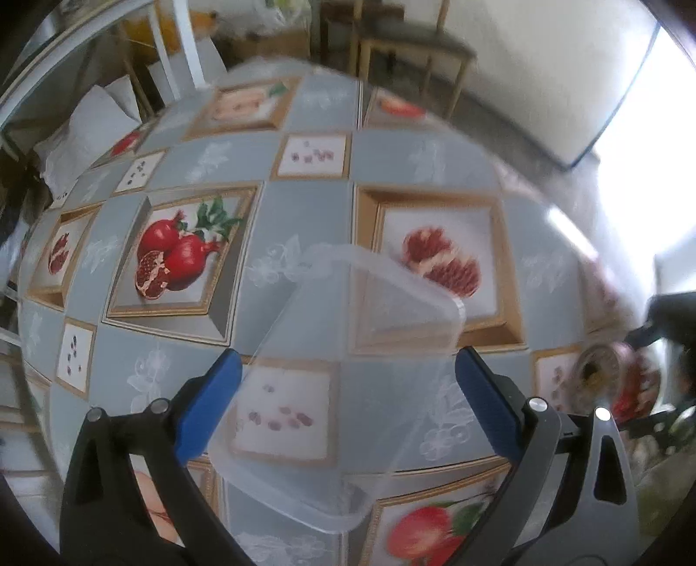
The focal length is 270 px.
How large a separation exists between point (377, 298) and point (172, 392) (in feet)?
0.498

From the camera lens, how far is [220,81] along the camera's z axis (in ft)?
0.960

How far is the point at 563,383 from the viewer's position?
14.7 centimetres

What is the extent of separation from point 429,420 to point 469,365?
68 mm

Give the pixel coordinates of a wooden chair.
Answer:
(411,45)

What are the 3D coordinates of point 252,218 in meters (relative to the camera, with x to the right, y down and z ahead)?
(-0.074, -0.044, 0.190)

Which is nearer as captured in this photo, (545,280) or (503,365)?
(503,365)

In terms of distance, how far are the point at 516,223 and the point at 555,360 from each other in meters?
0.120

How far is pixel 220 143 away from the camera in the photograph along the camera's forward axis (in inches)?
8.92

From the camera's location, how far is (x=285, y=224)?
7.42 inches

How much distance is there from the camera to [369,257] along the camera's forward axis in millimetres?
181

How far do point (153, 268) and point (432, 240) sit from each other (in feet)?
0.713

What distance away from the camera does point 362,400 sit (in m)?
0.144

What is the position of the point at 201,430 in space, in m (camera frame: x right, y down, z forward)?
(-0.048, 0.049, 0.066)

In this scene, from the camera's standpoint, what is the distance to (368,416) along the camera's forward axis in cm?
14.0

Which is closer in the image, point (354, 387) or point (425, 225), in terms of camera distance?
point (354, 387)

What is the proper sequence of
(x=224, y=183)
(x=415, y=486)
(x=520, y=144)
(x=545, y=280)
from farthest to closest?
(x=520, y=144) > (x=224, y=183) > (x=545, y=280) > (x=415, y=486)

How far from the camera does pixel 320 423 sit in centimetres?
13.7
